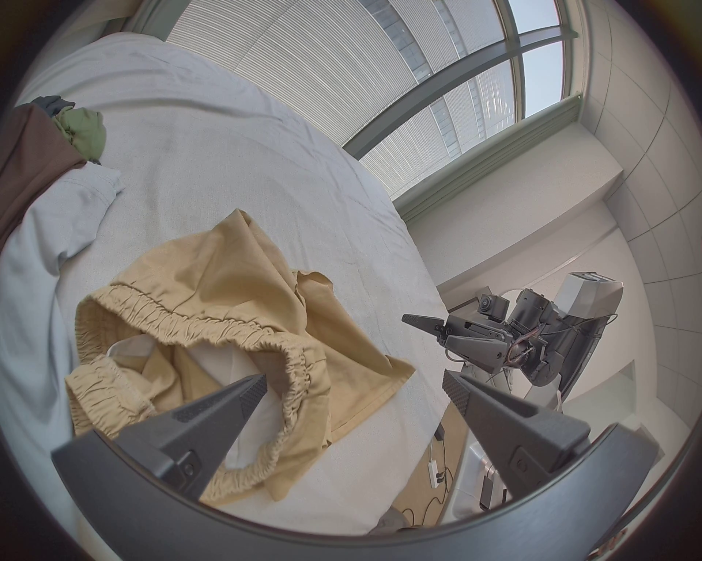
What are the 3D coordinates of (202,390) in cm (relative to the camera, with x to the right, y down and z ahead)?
(-10.9, 8.1, 10.3)

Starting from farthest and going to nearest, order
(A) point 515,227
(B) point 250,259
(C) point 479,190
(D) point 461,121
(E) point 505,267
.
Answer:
(E) point 505,267, (C) point 479,190, (A) point 515,227, (D) point 461,121, (B) point 250,259

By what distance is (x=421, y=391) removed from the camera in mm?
399

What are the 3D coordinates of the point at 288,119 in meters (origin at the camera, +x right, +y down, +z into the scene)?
(-0.256, -0.662, 0.609)

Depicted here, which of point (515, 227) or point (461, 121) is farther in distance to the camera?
point (515, 227)

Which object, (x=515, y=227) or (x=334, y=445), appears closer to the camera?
(x=334, y=445)

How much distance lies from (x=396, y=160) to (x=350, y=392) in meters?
1.670

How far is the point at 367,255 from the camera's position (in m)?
0.508

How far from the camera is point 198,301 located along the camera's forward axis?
0.136m

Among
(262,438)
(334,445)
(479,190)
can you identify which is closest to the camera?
(262,438)

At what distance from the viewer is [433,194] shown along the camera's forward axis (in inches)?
65.35

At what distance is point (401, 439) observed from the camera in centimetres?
27.3

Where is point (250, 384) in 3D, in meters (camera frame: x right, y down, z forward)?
(-0.048, 0.050, 0.077)

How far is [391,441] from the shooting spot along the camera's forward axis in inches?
10.05

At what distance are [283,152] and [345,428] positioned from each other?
2.018ft

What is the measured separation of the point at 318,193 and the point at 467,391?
513mm

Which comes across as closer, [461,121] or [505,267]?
[461,121]

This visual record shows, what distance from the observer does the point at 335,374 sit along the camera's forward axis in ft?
0.762

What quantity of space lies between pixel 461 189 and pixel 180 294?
7.394 feet

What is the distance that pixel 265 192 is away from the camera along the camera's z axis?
31.5 centimetres

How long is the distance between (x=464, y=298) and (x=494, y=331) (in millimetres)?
2448

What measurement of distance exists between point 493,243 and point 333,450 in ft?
6.870

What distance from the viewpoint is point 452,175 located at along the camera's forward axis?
4.861ft
